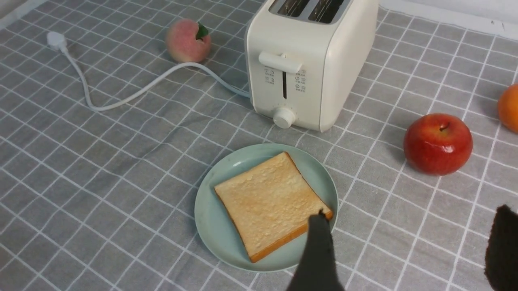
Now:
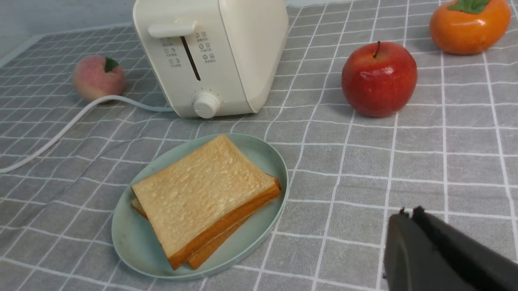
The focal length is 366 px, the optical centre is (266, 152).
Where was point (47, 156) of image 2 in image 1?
[135, 106]
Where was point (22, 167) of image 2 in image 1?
[113, 110]
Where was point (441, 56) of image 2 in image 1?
[498, 127]
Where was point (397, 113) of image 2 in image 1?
[441, 176]
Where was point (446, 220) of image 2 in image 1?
[447, 289]
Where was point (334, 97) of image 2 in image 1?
[392, 136]
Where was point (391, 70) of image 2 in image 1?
[450, 150]
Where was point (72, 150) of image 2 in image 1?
[158, 109]
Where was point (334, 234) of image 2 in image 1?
[362, 270]
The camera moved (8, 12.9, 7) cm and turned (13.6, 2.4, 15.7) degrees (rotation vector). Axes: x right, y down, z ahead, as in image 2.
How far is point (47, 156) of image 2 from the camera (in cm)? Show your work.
In image 1: (135, 106)
Lens distortion: small
Without the rotation = (135, 106) rotated by (-13.6, -2.4, -15.7) degrees = (120, 233)
Parallax in y = 233 - 156 = 77 px
Pixels from centre = 233 - 152 = 81 px
Depth = (focal length * move down - pixels from centre * move ahead) / parallax = (366 * 12.9 - 81 * 7) / 77 = (4721.4 - 567) / 77 = 4154.4 / 77 = 54.0 cm
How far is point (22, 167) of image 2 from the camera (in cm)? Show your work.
In image 1: (113, 110)
Lens distortion: small
Without the rotation = (113, 110) rotated by (-13.6, -2.4, -15.7) degrees = (99, 243)
Parallax in x = 99 - 22 = 77 px
Pixels from centre = 99 - 266 = -167 px
Depth = (focal length * move right - pixels from centre * move ahead) / parallax = (366 * 8 - (-167) * 7) / 77 = (2928 - (-1169)) / 77 = 4097 / 77 = 53.2 cm
